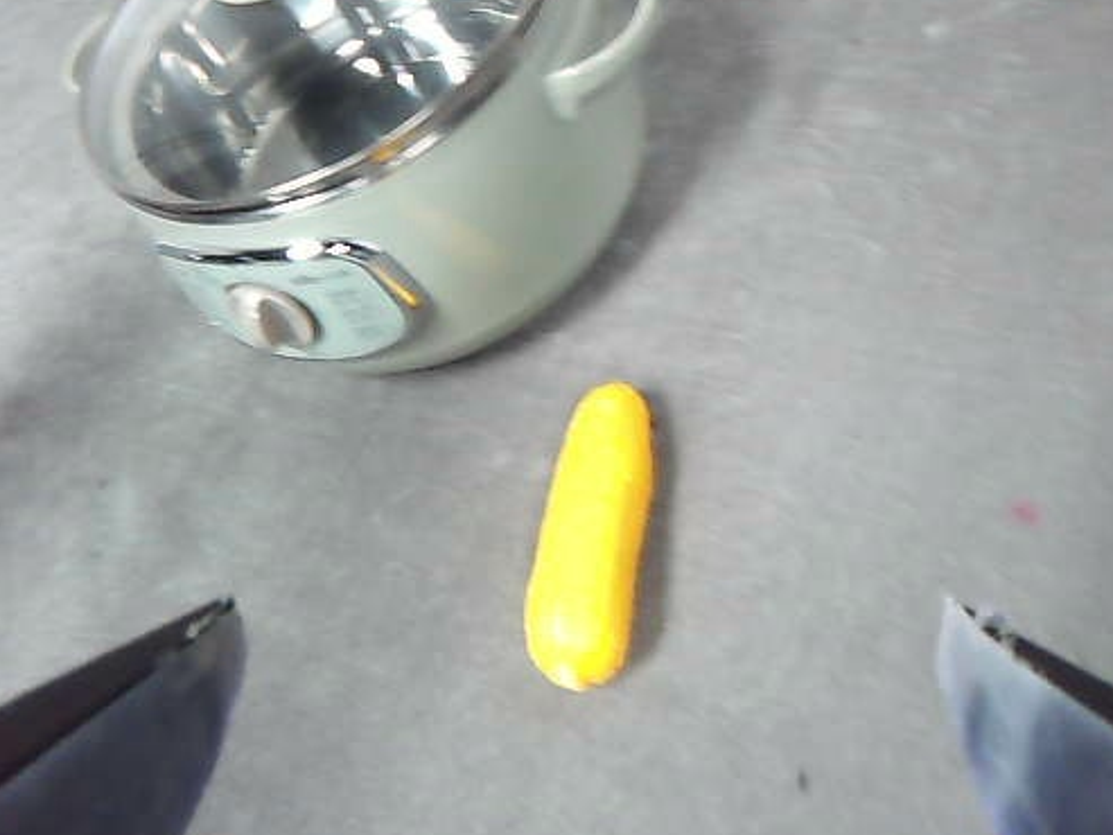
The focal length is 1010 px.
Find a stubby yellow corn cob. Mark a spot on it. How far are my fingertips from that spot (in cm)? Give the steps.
Where the fingertips would meet: pixel (613, 628), depth ≈ 13.4 cm
Stubby yellow corn cob: pixel (599, 504), depth ≈ 41.3 cm
Ahead = object depth - fingertip depth = 41.3 - 13.4 = 27.9 cm
Right of the fingertips ≈ -0.6 cm
Down from the fingertips ≈ 0.3 cm
Total distance = √(ahead² + right² + down²) = √(27.9² + (-0.6)² + 0.3²) = 27.9 cm
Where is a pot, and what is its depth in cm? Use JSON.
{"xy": [362, 109], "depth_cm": 52.6}
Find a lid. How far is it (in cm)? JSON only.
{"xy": [308, 34], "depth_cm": 50.5}
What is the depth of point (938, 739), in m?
0.365
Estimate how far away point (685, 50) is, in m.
0.561
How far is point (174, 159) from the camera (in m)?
0.475
